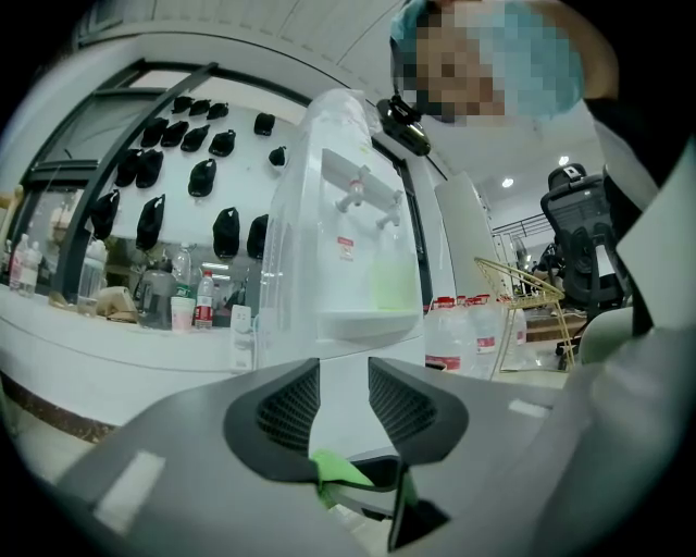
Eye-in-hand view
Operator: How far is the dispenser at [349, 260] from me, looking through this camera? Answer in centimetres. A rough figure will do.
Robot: 28 centimetres
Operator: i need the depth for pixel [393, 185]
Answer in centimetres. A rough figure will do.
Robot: 37 centimetres
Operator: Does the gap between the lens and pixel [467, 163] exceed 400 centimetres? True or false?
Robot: false
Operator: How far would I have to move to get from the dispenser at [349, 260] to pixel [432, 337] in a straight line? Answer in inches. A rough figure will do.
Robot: 25 inches
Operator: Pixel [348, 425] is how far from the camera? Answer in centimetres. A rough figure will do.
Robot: 18 centimetres
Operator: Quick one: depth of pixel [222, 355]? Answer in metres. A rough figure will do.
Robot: 0.36 metres
